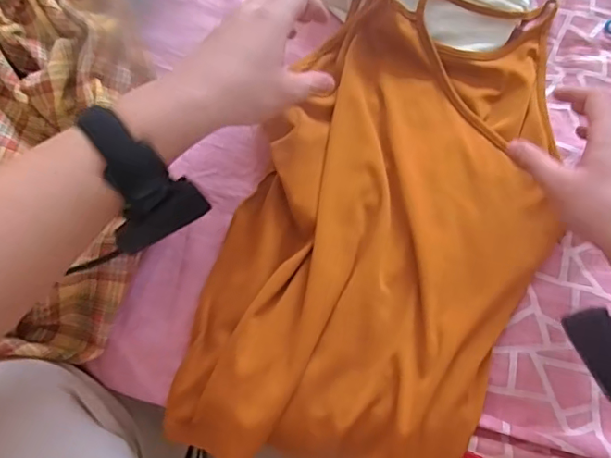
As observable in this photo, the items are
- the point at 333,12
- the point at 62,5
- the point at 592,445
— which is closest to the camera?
the point at 592,445

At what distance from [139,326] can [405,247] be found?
0.243 m

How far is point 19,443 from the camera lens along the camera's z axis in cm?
39.2

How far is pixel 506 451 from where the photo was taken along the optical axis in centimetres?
41.3

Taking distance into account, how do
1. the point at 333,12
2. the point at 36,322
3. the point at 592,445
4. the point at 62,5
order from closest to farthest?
the point at 592,445, the point at 36,322, the point at 62,5, the point at 333,12

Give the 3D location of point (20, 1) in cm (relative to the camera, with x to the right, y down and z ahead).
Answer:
(-26.1, -21.0, 50.9)

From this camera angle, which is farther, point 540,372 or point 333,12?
point 333,12

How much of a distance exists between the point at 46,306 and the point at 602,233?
0.428 m

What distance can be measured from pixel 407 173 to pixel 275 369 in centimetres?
21.4

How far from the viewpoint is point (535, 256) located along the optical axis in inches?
18.03

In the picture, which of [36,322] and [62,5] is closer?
[36,322]

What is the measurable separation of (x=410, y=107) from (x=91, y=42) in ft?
0.952

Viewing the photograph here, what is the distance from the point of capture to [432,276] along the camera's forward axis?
0.450 meters

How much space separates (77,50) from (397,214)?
0.312 metres

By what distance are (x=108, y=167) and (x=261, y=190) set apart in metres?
0.167

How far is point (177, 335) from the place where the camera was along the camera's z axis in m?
0.475

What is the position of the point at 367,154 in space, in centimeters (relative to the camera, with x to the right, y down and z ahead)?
(5.8, -7.1, 48.9)

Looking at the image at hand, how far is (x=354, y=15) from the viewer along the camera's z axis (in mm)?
542

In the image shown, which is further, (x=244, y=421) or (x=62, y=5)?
(x=62, y=5)

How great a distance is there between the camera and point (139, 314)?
474 mm

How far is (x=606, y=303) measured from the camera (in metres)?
0.442

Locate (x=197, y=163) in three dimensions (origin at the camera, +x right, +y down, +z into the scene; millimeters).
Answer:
(-102, -63, 513)

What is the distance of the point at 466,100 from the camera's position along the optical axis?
0.523 m
